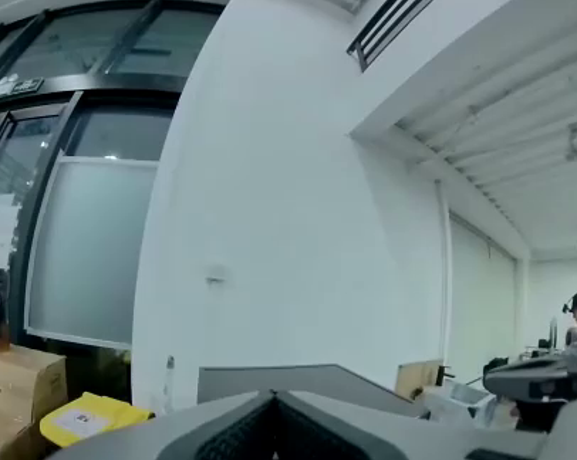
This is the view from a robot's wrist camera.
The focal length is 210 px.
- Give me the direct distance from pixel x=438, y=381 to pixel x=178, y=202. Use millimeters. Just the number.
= 2249
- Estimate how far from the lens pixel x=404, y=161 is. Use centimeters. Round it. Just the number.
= 185
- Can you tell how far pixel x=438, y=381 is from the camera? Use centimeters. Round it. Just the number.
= 128
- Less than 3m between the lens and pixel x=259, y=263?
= Yes
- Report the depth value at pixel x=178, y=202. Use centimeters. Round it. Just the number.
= 102
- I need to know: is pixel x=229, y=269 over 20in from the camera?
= Yes
